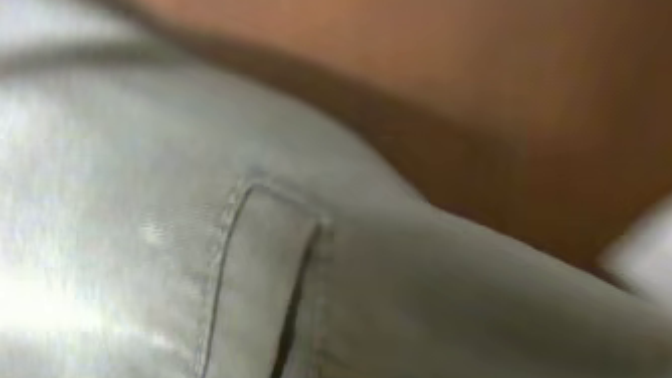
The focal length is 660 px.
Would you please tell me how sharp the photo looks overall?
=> Rather soft and blurry
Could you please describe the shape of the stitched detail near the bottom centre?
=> It is a long, narrow strip with a slightly angled top end.
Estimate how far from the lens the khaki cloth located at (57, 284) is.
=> 133 mm.
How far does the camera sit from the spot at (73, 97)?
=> 135 mm.
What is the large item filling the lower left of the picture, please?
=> Greyish fabric, possibly a garment
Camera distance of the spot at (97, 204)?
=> 132 mm.
